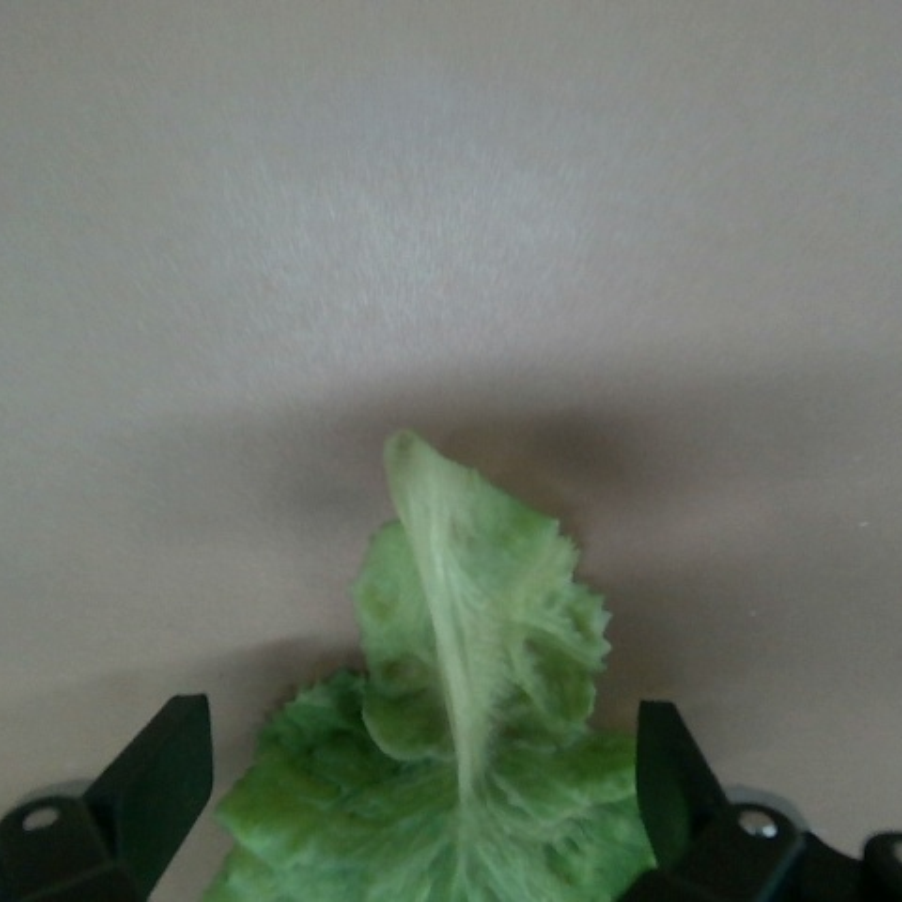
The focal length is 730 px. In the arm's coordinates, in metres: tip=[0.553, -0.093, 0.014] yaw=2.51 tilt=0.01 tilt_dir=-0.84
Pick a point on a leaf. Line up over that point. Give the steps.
Leaf: pixel (465, 743)
Where the gripper would land: (433, 696)
Offset right in the image ≈ 0.008 m
Offset up in the image ≈ -0.005 m
Image right, in the arm's axes = (cos(yaw), sin(yaw)) = (cos(2.51), sin(2.51)) = (-0.807, 0.590)
Image up, in the arm's axes = (-sin(yaw), cos(yaw)) = (-0.590, -0.807)
Move = offset right * image right + offset up * image up = 0.008 * (-0.807, 0.590) + (-0.005) * (-0.590, -0.807) = (-0.004, 0.009) m
Target = tip + move = (0.553, -0.093) + (-0.004, 0.009) = (0.549, -0.084) m
Length of the move = sqrt((-0.004)^2 + 0.009^2) = 0.010 m
Lined up to begin with (within 0.02 m)? 0.010 < 0.02, so yes
